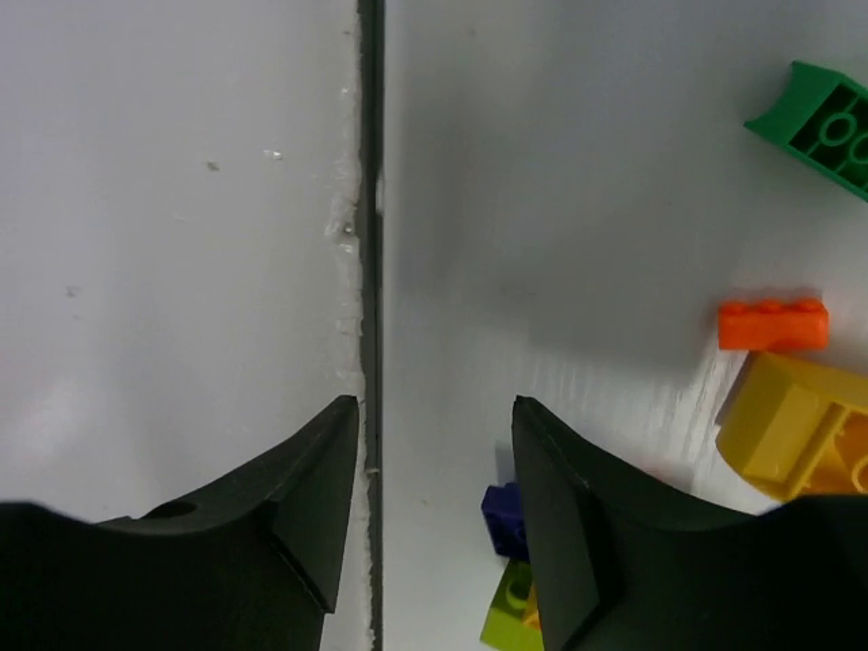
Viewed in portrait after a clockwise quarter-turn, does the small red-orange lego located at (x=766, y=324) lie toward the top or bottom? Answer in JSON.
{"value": "bottom"}
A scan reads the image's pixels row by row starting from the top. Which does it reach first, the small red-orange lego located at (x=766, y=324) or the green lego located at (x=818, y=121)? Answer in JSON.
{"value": "the green lego"}
